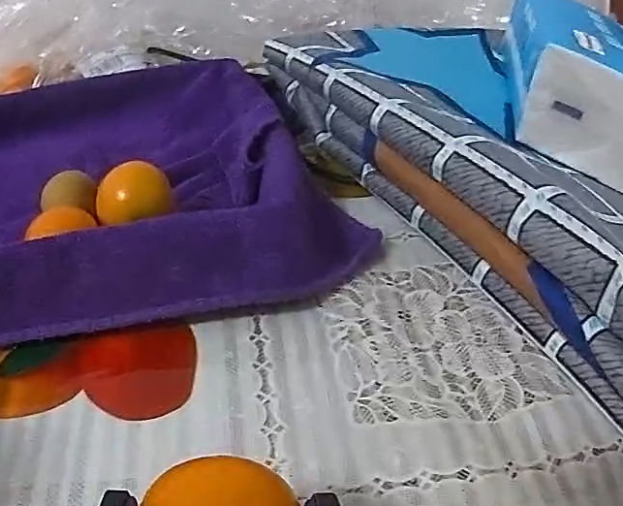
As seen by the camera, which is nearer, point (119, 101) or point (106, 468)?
point (106, 468)

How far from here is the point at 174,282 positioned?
0.202 metres

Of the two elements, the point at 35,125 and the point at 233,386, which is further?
the point at 35,125

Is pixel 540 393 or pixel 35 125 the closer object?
pixel 540 393

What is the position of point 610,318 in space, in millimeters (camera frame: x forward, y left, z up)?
(167, -93, -16)

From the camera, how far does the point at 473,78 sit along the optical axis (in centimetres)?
34.3

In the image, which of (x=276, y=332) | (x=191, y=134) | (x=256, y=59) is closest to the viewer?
(x=276, y=332)

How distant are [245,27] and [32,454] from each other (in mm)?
345

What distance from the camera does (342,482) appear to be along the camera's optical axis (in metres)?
0.155

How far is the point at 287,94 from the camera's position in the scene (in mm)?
339

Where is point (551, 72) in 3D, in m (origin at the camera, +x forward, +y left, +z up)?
(0.253, -0.112, 0.086)

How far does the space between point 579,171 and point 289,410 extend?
0.638 ft

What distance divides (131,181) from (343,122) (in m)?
0.110

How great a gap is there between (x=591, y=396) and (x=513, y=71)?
210mm

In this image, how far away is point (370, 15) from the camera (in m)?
0.438

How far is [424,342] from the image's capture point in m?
0.204

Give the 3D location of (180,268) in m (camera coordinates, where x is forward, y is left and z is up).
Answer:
(0.201, 0.045, -0.005)

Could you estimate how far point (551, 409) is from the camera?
0.177 m

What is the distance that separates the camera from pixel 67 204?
0.815 feet

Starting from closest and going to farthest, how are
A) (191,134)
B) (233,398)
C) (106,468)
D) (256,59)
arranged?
(106,468) < (233,398) < (191,134) < (256,59)

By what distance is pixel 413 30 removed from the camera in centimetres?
37.6

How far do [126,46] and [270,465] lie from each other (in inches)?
13.53

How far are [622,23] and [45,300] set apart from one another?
59.5 cm
